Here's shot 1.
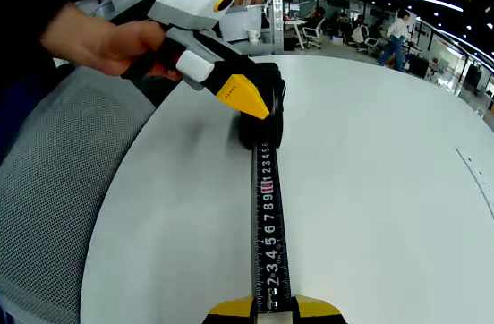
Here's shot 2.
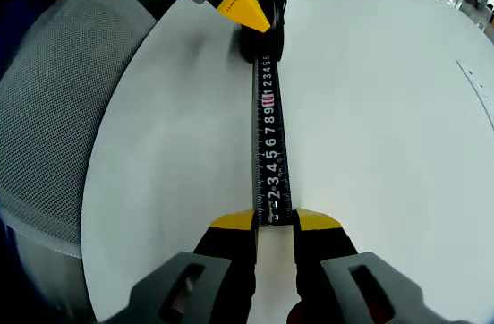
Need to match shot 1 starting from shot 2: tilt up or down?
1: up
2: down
1
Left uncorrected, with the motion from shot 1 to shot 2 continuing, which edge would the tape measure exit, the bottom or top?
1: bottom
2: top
2
